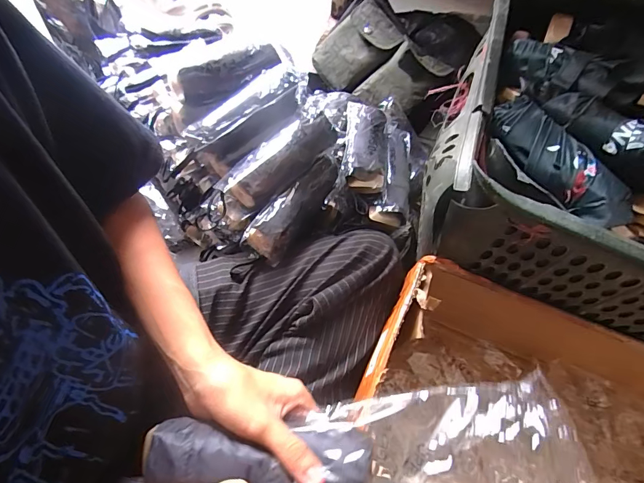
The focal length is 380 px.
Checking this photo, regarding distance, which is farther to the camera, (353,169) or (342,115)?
(342,115)

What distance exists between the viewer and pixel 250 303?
0.503 meters

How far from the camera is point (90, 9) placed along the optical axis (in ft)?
2.366

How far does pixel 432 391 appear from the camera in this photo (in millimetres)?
291

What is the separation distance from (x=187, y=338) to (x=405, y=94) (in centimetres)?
62.8

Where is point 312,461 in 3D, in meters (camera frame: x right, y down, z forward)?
(-0.008, 0.151, 0.262)

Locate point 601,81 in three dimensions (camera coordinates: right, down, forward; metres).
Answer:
(0.276, -0.160, 0.413)

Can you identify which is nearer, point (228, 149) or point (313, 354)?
point (313, 354)

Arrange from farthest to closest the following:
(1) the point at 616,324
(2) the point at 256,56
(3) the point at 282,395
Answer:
(2) the point at 256,56, (1) the point at 616,324, (3) the point at 282,395

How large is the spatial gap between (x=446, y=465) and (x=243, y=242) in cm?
34.0

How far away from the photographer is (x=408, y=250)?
63.4 centimetres

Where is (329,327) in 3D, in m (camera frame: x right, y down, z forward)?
(0.007, 0.108, 0.479)

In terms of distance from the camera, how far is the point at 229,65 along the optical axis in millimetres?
523

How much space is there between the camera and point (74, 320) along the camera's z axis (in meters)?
0.249

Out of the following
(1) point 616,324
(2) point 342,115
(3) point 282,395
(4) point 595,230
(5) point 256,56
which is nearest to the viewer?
(3) point 282,395

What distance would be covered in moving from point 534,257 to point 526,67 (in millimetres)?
214

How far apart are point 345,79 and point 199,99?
0.360 metres

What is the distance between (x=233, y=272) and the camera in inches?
19.76

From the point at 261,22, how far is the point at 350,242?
1.194 m

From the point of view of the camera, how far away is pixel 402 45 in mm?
727

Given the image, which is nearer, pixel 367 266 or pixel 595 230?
pixel 595 230

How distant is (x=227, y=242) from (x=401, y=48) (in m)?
0.490

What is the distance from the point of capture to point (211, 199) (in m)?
0.529
